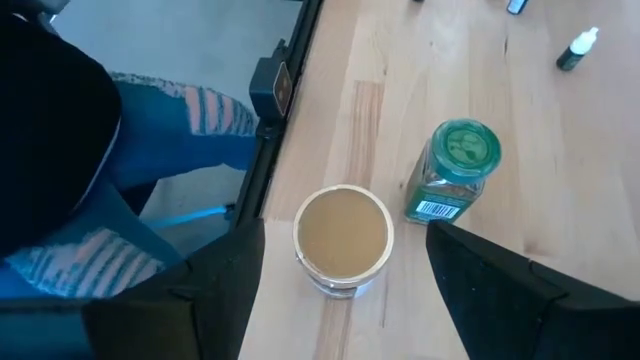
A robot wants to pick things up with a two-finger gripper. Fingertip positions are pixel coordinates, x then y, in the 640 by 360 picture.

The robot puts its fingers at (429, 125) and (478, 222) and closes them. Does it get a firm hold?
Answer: Yes

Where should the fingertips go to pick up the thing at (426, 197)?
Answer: [[411, 144], [499, 195]]

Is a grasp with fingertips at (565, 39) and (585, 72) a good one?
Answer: Yes

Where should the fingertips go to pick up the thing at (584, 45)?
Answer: [[555, 47], [591, 64]]

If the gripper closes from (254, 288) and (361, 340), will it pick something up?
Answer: No

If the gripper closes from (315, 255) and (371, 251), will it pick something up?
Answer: No

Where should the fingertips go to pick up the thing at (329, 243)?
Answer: [[284, 241], [403, 248]]

